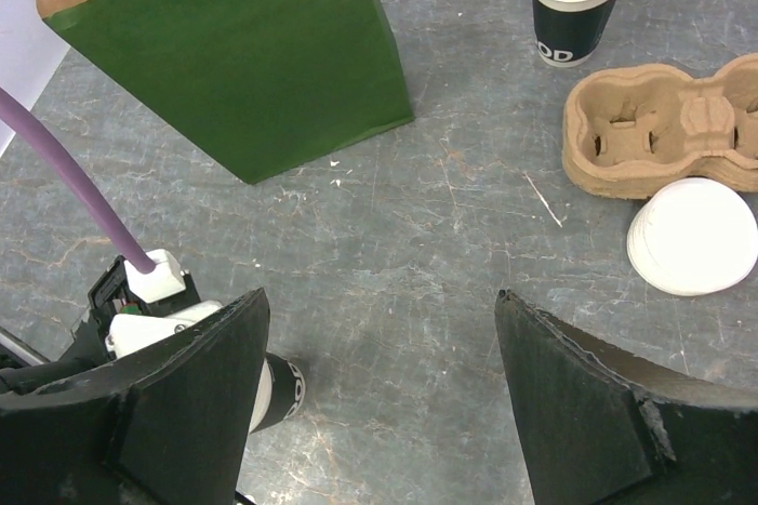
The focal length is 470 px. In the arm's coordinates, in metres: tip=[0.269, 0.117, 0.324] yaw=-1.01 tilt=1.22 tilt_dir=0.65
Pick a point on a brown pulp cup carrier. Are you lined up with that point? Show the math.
Brown pulp cup carrier: at (743, 127)
Spot straight below the gripper: (463, 367)
Gap right in the image ~ 0.251 m
Gap up in the image ~ 0.191 m
Image right, in the arm's axes = (cos(yaw), sin(yaw)) = (cos(-1.01), sin(-1.01)) = (0.532, -0.847)
Image up, in the arm's axes = (-sin(yaw), cos(yaw)) = (0.847, 0.532)
Move = gap right * image right + gap up * image up = 0.251 * (0.532, -0.847) + 0.191 * (0.847, 0.532) = (0.295, -0.111) m
Goal = tip + move = (0.269, 0.117) + (0.295, -0.111) = (0.564, 0.006) m
Distance to move = sqrt(0.295**2 + (-0.111)**2) = 0.315 m
Lined up (within 0.02 m)? 0.315 >= 0.02, so no
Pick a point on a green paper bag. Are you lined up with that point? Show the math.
Green paper bag: at (262, 66)
Spot straight below the gripper: (463, 367)
Gap right in the image ~ -0.141 m
Gap up in the image ~ 0.234 m
Image right, in the arm's axes = (cos(yaw), sin(yaw)) = (cos(-1.01), sin(-1.01)) = (0.532, -0.847)
Image up, in the arm's axes = (-sin(yaw), cos(yaw)) = (0.847, 0.532)
Move = gap right * image right + gap up * image up = -0.141 * (0.532, -0.847) + 0.234 * (0.847, 0.532) = (0.123, 0.244) m
Goal = tip + move = (0.269, 0.117) + (0.123, 0.244) = (0.392, 0.361) m
Distance to move = sqrt(0.123**2 + 0.244**2) = 0.273 m
Lined up (within 0.02 m)? 0.273 >= 0.02, so no
